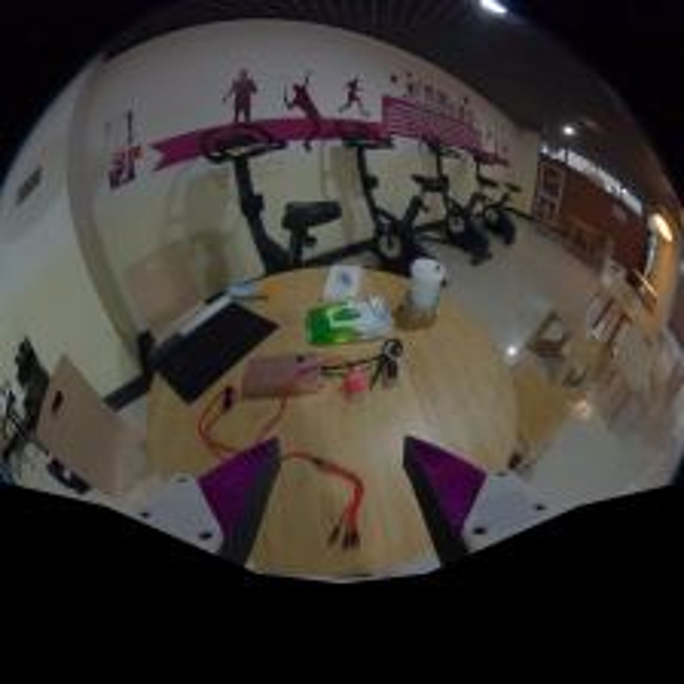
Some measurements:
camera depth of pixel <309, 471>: 42.0 cm
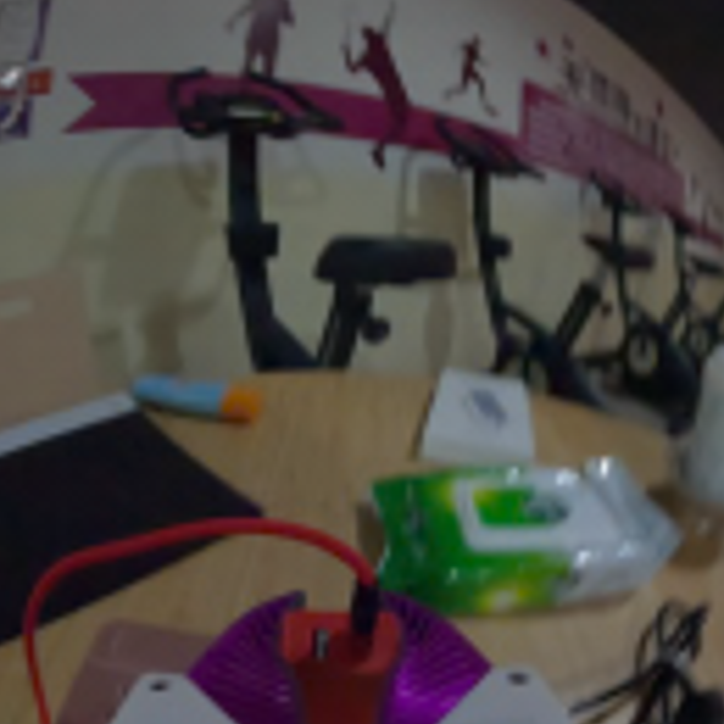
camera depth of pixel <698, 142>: 400.9 cm
